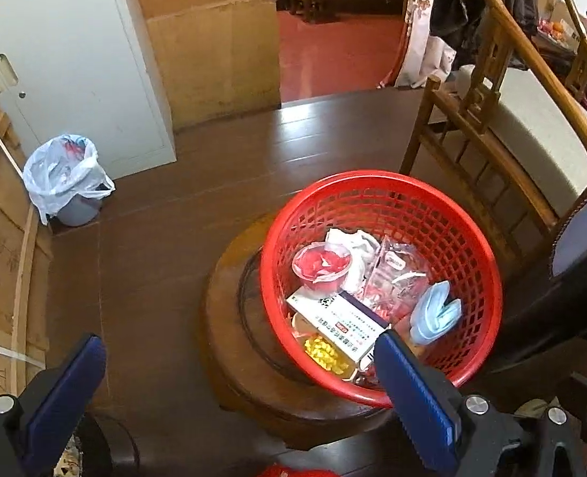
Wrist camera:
<question>What's the depth of the white plastic bag at (66,180) in this frame?</question>
<answer>77.5 centimetres</answer>
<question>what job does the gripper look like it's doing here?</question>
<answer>probably picking up or sorting trash</answer>
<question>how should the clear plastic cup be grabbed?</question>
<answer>gently by the sides, keep it upright</answer>
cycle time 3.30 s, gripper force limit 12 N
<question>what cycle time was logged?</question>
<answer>3.30 s</answer>
<question>Has the round dark wooden stool at (235,355) got more than 57 centimetres of space between it and the camera? Write 1 for yes and 0 for no.</question>
<answer>0</answer>
<question>does the wooden chair at (503,124) sit further than 100 centimetres away from the lens
Write 1 for yes and 0 for no.</question>
<answer>0</answer>
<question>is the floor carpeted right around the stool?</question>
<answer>no, it's smooth and dark brown</answer>
<question>how far apart the white plastic bag at (66,180) and the round dark wooden stool at (235,355)</question>
<answer>76.5 centimetres</answer>
